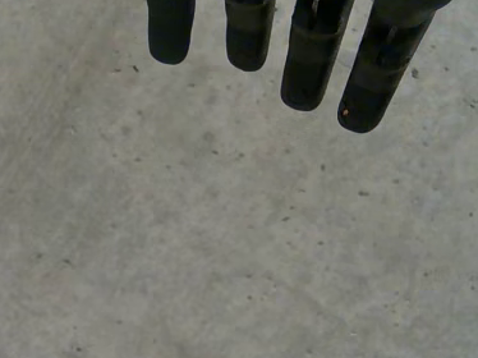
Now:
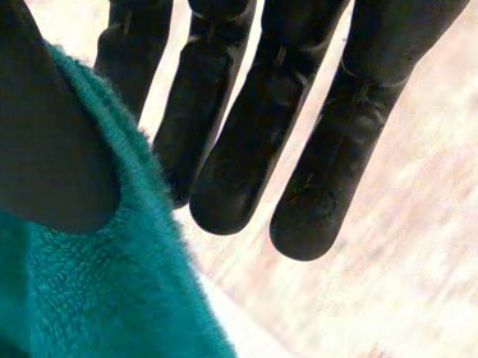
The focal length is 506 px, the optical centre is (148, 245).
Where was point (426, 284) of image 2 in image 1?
[105, 283]
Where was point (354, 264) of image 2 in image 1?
[49, 272]
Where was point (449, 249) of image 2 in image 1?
[118, 253]
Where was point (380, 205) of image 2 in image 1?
[64, 220]
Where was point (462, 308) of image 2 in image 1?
[132, 300]
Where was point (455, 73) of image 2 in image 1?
[109, 109]
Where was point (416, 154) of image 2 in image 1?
[87, 175]
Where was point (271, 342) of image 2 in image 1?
out of view
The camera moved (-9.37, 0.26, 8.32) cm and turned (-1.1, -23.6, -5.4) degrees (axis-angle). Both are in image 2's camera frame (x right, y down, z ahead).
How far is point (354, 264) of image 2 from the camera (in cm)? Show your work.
Same point in image 1: (49, 272)
Lens distortion: small
With the camera's turn undone = (49, 272) rotated by (1.1, 23.6, 5.4) degrees = (258, 263)
Disparity in x = 258 − 354 = -96 px
Pixels from centre = 258 − 148 = 110 px
Depth = (focal length × move right − pixels from centre × move ahead) / disparity = (506 × (-9.37) − 110 × 8.32) / (-96) = (-4741.22 − 915.2) / (-96) = -5656.42 / (-96) = 58.9 cm
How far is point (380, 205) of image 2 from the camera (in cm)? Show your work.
Same point in image 1: (64, 220)
Lens distortion: small
With the camera's turn undone = (64, 220) rotated by (1.1, 23.6, 5.4) degrees = (279, 212)
Disparity in x = 279 − 380 = -101 px
Pixels from centre = 279 − 148 = 131 px
Depth = (focal length × move right − pixels from centre × move ahead) / disparity = (506 × (-9.37) − 131 × 8.32) / (-101) = (-4741.22 − 1089.92) / (-101) = -5831.14 / (-101) = 57.7 cm
